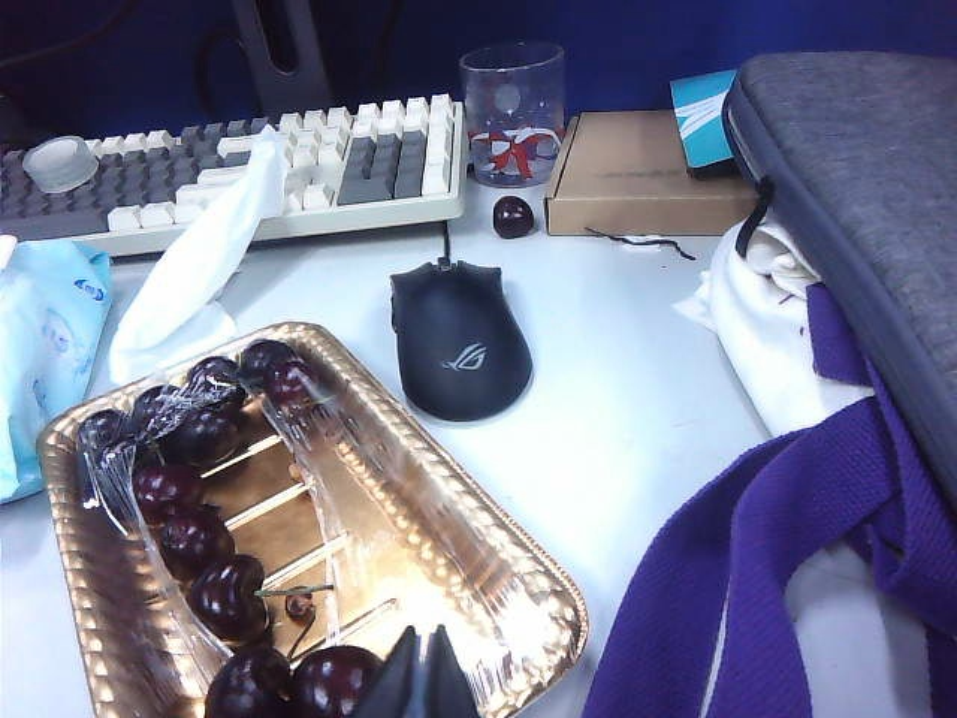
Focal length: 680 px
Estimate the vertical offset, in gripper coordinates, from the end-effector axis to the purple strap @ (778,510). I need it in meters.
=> Down by 0.071 m.
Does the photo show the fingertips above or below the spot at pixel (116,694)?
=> Above.
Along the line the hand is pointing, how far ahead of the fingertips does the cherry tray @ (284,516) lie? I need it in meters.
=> ~0.141 m.
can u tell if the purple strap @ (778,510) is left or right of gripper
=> Right.
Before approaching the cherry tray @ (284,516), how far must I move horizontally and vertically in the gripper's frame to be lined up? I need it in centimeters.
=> Left by 7.7 cm / down by 12.1 cm.
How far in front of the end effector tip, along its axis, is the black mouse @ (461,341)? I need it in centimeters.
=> ~21.3 cm.
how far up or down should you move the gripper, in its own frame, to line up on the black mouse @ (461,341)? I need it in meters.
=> Down by 0.079 m.
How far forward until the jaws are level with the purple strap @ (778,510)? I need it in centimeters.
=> ~9.7 cm.
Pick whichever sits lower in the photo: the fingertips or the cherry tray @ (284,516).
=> The fingertips.
